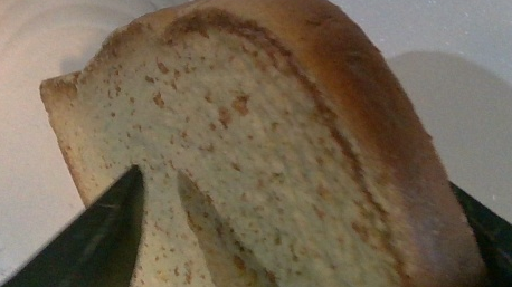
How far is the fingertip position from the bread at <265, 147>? 2.6 centimetres
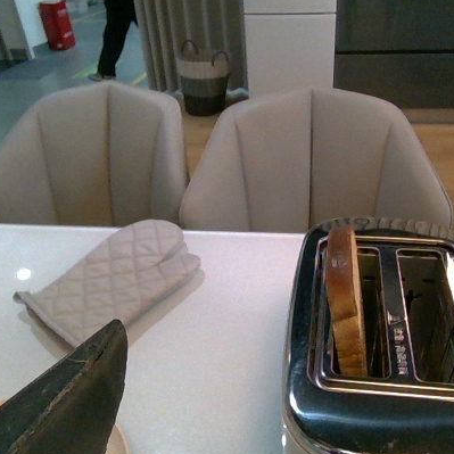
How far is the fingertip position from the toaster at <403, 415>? 18.9 centimetres
